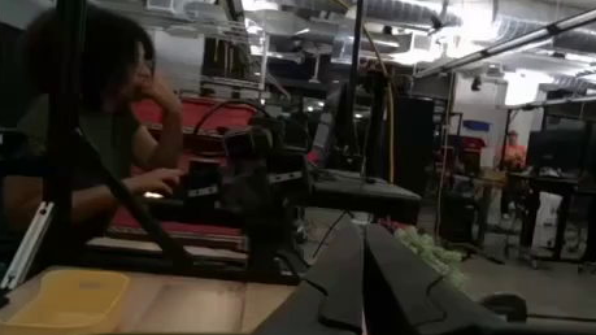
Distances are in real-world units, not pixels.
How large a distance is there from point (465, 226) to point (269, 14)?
10.157ft

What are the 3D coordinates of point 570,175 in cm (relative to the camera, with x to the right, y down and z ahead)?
(279.9, 8.7, 423.1)

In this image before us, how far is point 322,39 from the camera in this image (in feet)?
15.379

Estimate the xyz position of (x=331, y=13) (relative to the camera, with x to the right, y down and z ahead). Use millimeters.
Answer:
(372, -1680, 4643)

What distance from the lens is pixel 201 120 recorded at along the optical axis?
2.566 meters

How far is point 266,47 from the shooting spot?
4659mm

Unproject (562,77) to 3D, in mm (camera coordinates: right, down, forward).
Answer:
(3219, -1097, 5026)

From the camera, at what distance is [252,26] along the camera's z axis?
464.8cm

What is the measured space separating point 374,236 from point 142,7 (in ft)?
16.716

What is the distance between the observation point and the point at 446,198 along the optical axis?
4438 millimetres

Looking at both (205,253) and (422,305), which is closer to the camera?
(422,305)

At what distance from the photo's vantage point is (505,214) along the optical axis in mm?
4829

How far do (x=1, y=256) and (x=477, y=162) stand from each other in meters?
4.664

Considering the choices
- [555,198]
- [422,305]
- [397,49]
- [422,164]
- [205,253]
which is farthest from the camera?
[397,49]

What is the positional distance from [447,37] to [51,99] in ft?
15.896

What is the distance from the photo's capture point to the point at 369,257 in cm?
8.6

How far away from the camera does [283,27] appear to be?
4.669 m

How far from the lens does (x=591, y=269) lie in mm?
4132

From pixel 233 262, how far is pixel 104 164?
28.6cm

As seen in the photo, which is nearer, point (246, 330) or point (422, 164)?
point (246, 330)

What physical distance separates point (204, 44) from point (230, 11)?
0.501 metres

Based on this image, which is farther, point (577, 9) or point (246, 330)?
point (577, 9)

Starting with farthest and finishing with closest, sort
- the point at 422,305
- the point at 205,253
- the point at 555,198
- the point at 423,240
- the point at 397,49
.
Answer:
the point at 397,49
the point at 555,198
the point at 205,253
the point at 423,240
the point at 422,305
